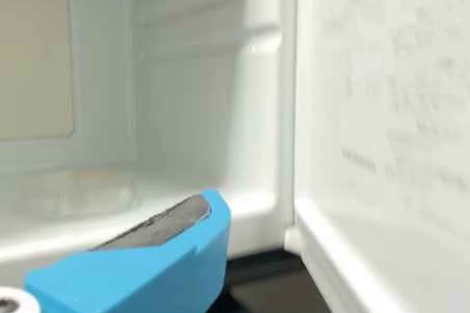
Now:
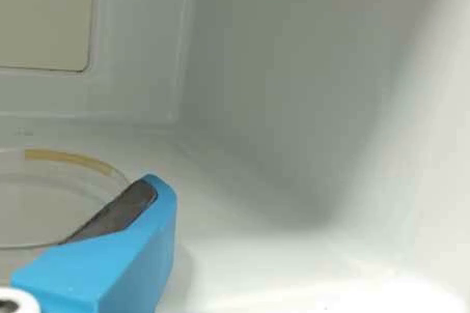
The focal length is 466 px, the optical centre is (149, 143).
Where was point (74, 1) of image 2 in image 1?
[61, 106]
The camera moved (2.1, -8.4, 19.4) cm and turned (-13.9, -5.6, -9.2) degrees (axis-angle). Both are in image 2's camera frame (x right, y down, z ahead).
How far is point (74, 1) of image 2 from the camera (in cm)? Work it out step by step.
Same point in image 1: (61, 106)
Lens distortion: small
With the camera's turn undone = (61, 106) rotated by (13.9, 5.6, 9.2) degrees = (121, -21)
Shift in x = 121 - 74 = 47 px
Pixels from centre = 121 - 149 = -28 px
Depth = (focal length * move right - pixels from centre * move ahead) / shift = (466 * 2.1 - (-28) * 19.4) / 47 = (978.6 - (-543.2)) / 47 = 1521.8 / 47 = 32.4 cm
